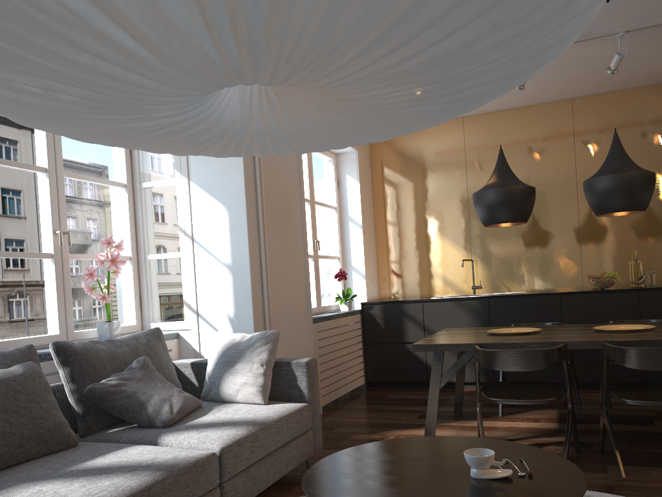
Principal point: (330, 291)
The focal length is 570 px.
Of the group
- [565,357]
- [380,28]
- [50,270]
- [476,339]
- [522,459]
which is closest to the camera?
[380,28]

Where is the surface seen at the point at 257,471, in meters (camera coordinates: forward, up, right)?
(2.71, -0.85, -0.35)

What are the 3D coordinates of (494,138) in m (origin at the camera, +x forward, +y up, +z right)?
(5.99, 1.60, 1.71)

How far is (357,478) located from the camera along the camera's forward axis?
1.77 meters

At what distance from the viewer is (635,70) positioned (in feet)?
16.4

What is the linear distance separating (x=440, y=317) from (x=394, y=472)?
152 inches

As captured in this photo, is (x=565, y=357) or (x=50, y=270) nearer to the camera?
(x=565, y=357)

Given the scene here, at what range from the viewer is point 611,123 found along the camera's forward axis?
5.57 meters

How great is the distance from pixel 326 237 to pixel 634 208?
1630 centimetres

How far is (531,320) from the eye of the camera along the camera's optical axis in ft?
17.2

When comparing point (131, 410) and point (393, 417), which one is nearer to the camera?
point (131, 410)

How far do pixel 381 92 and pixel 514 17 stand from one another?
29cm

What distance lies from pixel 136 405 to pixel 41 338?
3.37 ft

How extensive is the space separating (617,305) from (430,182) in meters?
2.31

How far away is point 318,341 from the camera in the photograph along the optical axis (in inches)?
191

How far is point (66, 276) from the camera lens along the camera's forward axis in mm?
3630

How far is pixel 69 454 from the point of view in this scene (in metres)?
2.38

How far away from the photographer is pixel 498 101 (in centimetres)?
564

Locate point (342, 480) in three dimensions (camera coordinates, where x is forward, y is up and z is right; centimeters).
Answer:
(176, -58, 4)

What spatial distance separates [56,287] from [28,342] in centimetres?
39

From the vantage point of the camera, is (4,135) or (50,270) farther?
(4,135)

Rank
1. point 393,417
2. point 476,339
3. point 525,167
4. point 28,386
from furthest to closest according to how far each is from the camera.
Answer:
point 525,167
point 393,417
point 476,339
point 28,386

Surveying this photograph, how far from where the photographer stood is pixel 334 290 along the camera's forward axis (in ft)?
79.9
